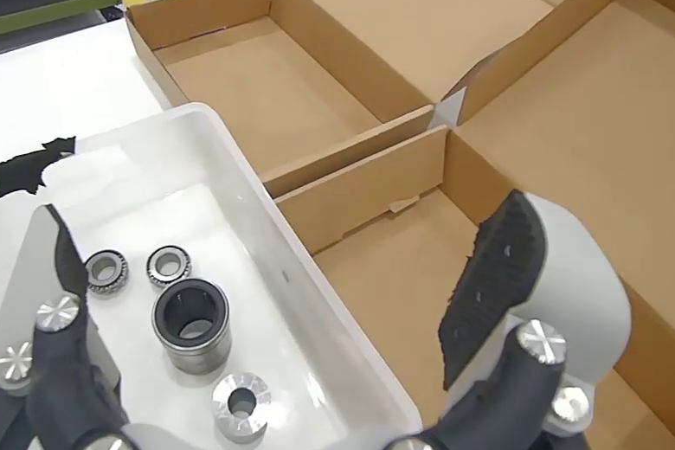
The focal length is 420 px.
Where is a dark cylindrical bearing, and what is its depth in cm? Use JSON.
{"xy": [190, 311], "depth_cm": 30.1}
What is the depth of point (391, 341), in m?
0.334
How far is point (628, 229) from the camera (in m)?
0.299
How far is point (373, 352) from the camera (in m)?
0.243
